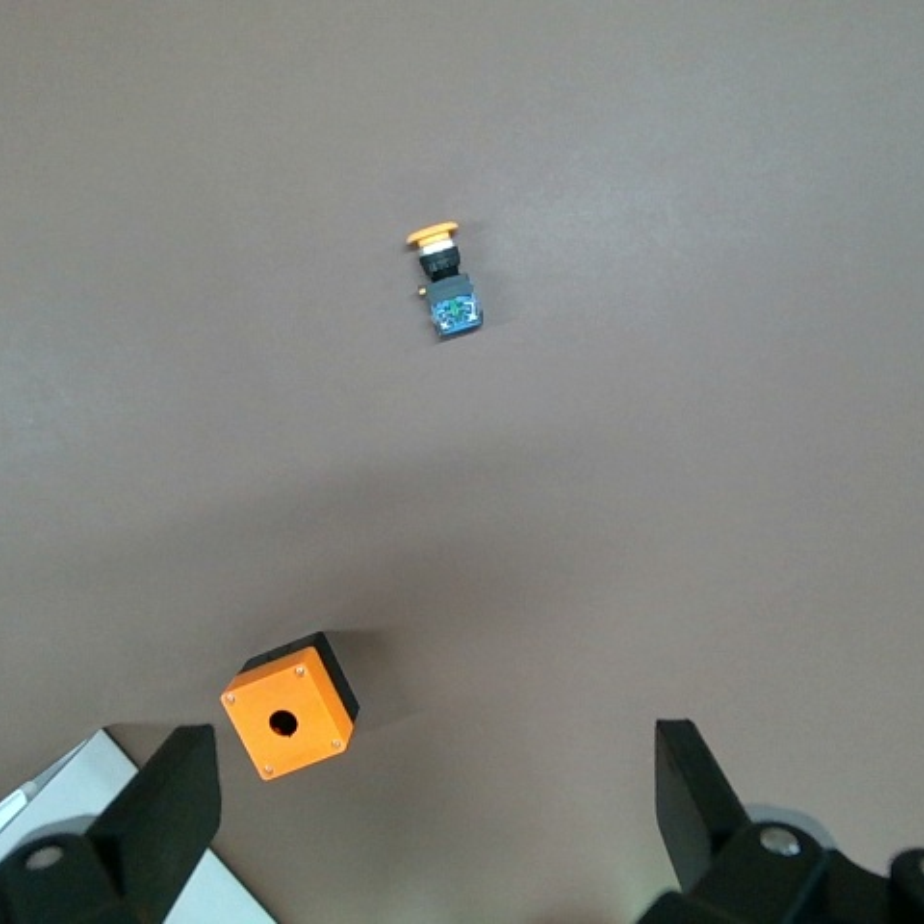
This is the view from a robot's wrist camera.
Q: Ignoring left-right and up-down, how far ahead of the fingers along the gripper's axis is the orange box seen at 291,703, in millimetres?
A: Estimated 375 mm.
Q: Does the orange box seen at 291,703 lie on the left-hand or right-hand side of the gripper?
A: I'd say left.
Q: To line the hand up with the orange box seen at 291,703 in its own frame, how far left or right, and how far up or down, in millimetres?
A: It's 130 mm left and 162 mm down in the gripper's frame.
